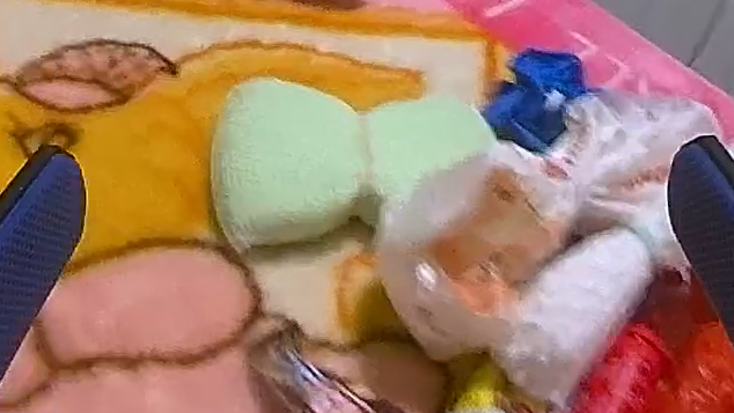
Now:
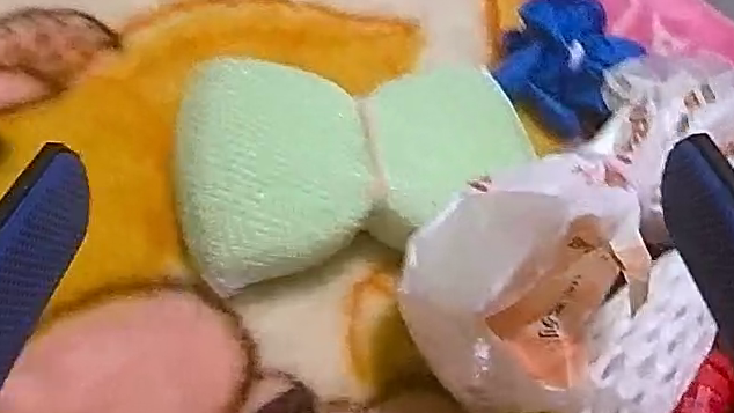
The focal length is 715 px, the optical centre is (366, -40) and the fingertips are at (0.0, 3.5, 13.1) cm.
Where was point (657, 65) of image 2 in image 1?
[610, 99]
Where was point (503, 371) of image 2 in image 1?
[443, 296]
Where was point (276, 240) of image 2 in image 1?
[285, 215]
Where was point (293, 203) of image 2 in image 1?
[301, 190]
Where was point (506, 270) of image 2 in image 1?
[446, 211]
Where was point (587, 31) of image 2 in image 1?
[566, 82]
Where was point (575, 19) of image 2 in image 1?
[557, 71]
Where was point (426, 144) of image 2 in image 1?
[412, 150]
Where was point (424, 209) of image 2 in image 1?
[398, 191]
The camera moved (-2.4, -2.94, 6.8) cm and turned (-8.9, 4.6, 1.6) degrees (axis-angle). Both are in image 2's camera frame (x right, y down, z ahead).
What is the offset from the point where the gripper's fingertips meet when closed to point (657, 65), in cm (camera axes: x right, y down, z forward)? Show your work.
In image 1: (610, 99)
Lens distortion: noticeable, but triangulation still works here
Without the rotation = (610, 99) rotated by (8.9, -4.6, -1.6) degrees = (546, -21)
Disparity in x = 546 - 657 = -111 px
Pixels from centre = 546 - 366 = 180 px
Depth = (focal length × move right - pixels from centre × move ahead) / disparity = (715 × (-2.4) - 180 × 6.8) / (-111) = (-1716 - 1224) / (-111) = -2940 / (-111) = 26.5 cm
Right of the camera ≈ 11.5 cm
Down from the camera ≈ 4.2 cm
From the fingertips = (right, down, depth) - fingertips = (11.5, 4.2, 26.5) - (0.0, 3.5, 13.1) = (11.5, 0.7, 13.4) cm
Would the fingertips close on that exact spot? no
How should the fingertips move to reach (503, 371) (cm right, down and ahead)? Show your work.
In image 1: (443, 296)
Lens distortion: too large to triangulate
Depth ≈ 15.3 cm
Right of the camera ≈ 3.4 cm
Down from the camera ≈ 10.2 cm
From the fingertips = (right, down, depth) - fingertips = (3.4, 10.2, 15.3) - (0.0, 3.5, 13.1) = (3.4, 6.7, 2.2) cm
Would the fingertips close on that exact spot? no
